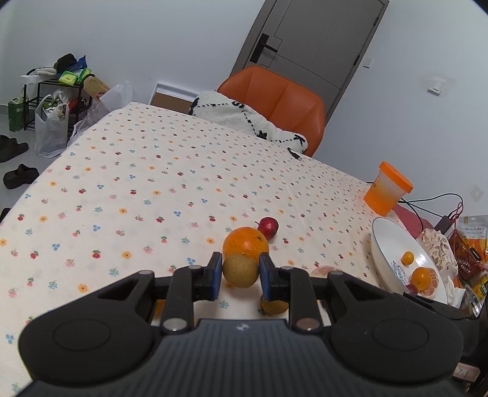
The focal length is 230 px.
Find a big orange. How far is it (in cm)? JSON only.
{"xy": [248, 242], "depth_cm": 18.0}
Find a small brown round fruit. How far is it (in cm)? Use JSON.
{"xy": [239, 269], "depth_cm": 14.1}
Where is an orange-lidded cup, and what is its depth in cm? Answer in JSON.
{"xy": [390, 185], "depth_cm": 43.5}
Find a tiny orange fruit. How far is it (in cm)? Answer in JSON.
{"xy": [421, 276], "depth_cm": 26.9}
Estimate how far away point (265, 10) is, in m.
1.130
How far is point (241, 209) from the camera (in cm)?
27.1
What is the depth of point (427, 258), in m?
0.322
